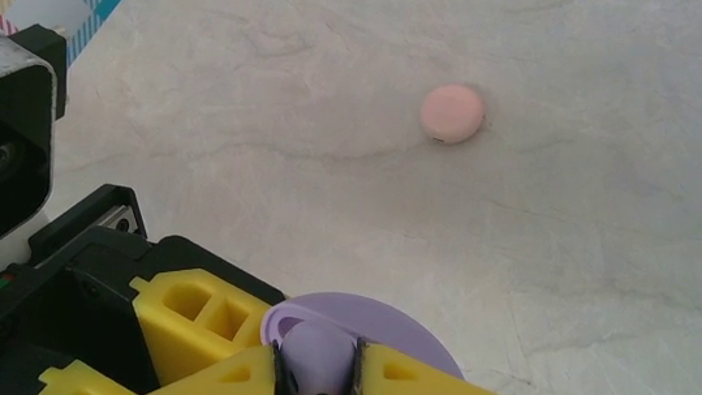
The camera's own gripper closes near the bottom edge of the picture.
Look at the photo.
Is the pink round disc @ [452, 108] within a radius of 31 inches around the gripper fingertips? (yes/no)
Yes.
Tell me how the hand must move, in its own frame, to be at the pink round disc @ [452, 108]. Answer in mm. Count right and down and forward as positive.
[110, 53, 319]
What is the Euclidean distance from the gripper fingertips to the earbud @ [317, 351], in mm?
12
